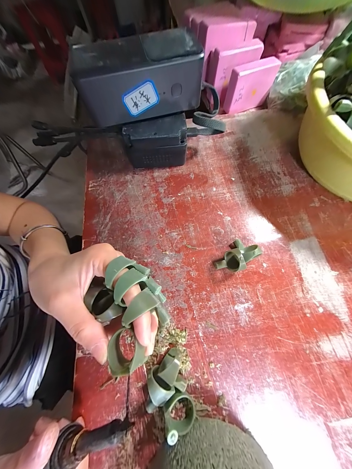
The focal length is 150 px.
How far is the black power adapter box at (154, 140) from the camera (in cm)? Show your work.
Edge pixels: (122, 140), (187, 140)
Physical span ≈ 8.7 cm
Span in the image = 187 − 122 = 65 px
Distance = focal length × physical span ÷ span in the image = 150 × 8.7 ÷ 65 = 20.1 cm
